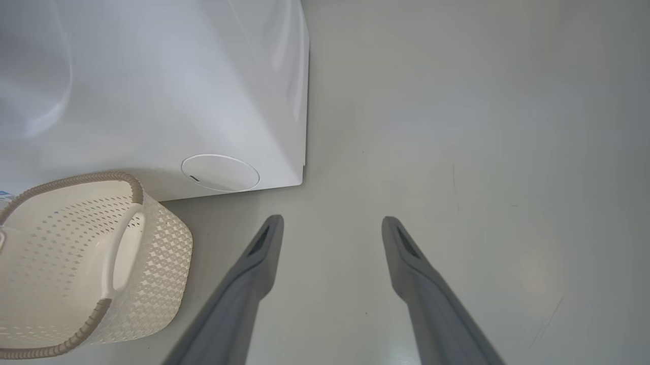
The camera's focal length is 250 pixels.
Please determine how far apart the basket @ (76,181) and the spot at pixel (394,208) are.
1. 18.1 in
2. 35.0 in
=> 1.
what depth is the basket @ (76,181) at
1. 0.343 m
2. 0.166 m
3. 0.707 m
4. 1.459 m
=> 1.
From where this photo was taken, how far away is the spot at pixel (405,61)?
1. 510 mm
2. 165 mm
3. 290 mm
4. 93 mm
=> 1.
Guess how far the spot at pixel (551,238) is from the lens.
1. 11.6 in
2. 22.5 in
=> 1.
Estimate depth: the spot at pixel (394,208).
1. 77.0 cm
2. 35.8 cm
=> 2.
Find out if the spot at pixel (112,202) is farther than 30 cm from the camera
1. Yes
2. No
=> 1.
